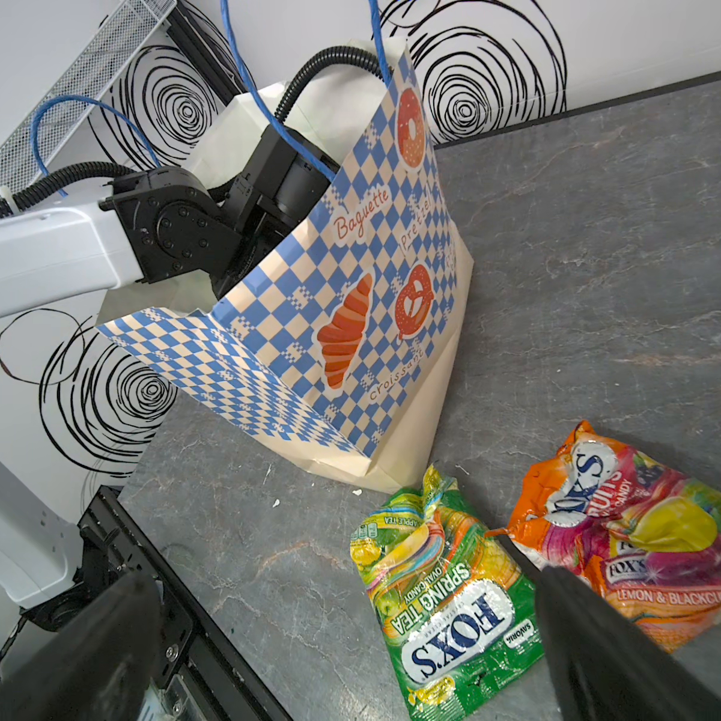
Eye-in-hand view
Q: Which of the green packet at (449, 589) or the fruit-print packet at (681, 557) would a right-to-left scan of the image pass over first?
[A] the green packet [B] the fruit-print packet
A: [B]
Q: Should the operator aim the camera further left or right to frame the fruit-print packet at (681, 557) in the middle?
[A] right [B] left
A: [A]
